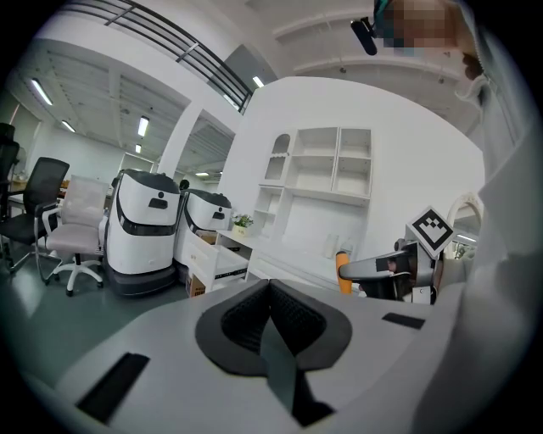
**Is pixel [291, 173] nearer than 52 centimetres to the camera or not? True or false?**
False.

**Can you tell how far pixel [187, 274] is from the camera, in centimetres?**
110.5 centimetres.

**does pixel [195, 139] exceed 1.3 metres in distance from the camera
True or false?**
True.

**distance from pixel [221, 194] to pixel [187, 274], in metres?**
0.940 metres.

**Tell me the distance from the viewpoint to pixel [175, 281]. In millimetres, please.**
1105 millimetres.

